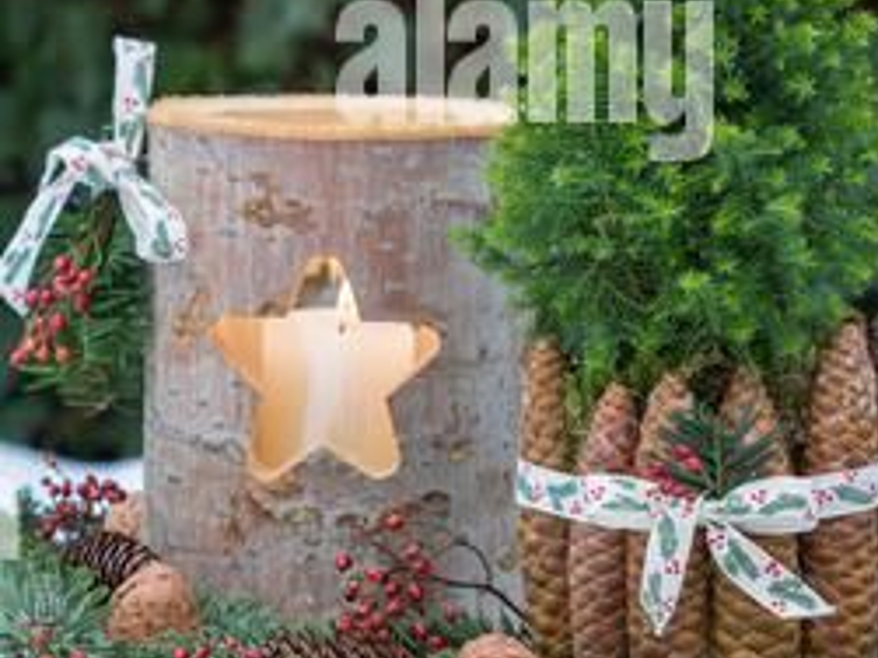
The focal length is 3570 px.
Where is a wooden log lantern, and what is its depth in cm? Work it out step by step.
Position in the image: (407, 334)
Opposite edges: (320, 610), (330, 99)
Size in pixels = sqrt((330 - 320)^2 + (610 - 99)^2) = 511 px
True size: about 20.6 cm
Depth = focal length * true size / size in pixels = 3570 * 20.6 / 511 = 143.9 cm
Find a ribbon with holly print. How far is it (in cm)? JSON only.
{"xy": [725, 523], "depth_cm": 129.9}
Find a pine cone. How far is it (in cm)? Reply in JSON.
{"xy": [851, 533], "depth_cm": 132.2}
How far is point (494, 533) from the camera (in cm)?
146.2
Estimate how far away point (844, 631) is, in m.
1.33
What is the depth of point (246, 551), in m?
1.45
